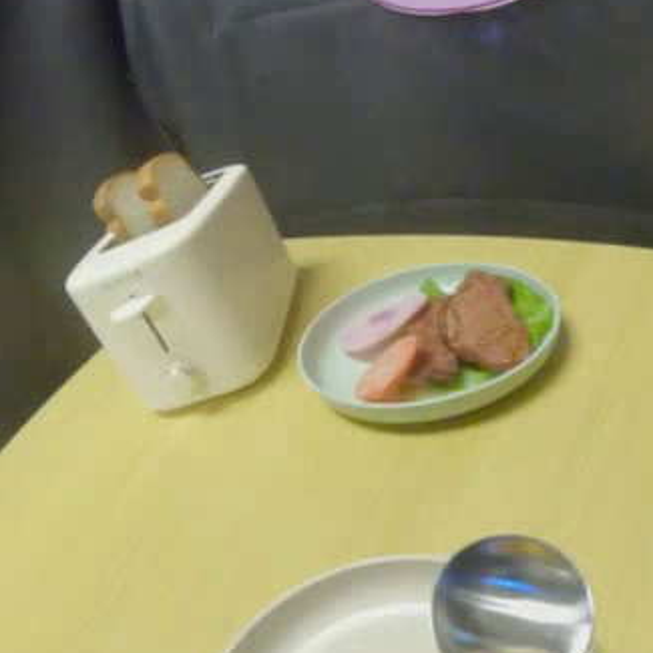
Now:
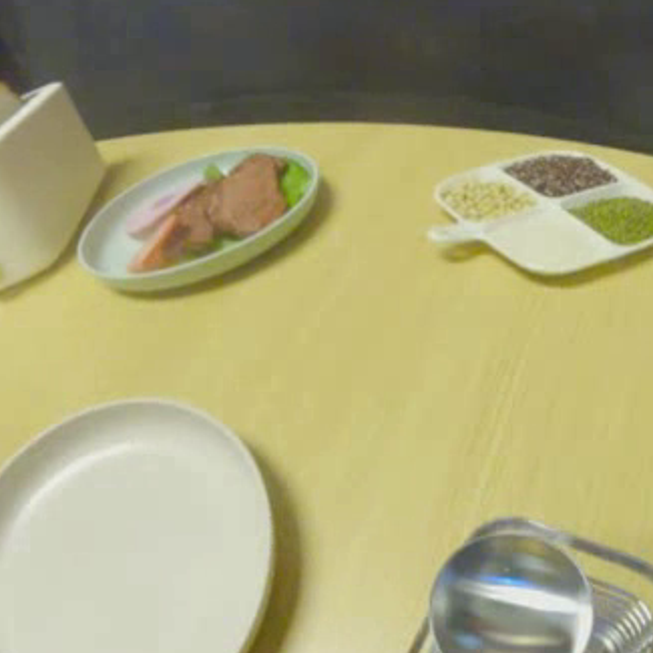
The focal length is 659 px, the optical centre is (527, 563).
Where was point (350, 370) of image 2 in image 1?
[643, 528]
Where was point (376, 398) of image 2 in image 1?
out of view
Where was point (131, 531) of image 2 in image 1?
out of view
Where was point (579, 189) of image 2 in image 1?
out of view
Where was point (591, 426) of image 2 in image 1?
out of view
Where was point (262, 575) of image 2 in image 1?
out of view
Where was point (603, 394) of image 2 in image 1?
out of view
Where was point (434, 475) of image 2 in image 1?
out of view
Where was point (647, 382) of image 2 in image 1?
out of view
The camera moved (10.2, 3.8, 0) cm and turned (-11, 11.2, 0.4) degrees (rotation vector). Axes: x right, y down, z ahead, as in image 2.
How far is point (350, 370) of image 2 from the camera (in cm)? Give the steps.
In image 1: (643, 528)
Lens distortion: too large to triangulate
Depth by eye ≈ 38.1 cm
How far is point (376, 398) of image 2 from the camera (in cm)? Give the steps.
In image 1: out of view, so can't triangulate
Depth by eye ≈ 37.3 cm
